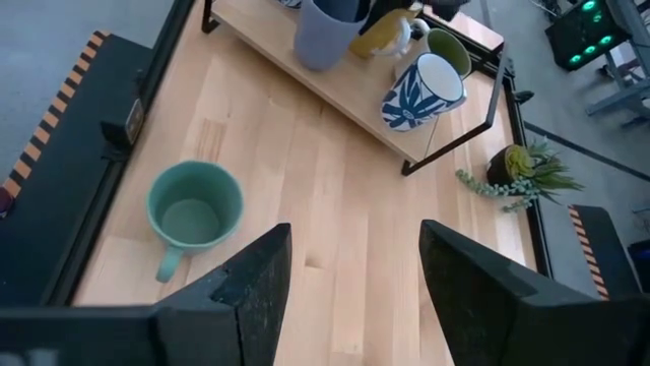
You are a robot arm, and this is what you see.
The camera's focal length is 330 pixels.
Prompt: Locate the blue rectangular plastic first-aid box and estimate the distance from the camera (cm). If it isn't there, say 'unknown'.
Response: unknown

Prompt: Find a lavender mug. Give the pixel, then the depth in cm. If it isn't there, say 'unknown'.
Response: (x=327, y=29), 42 cm

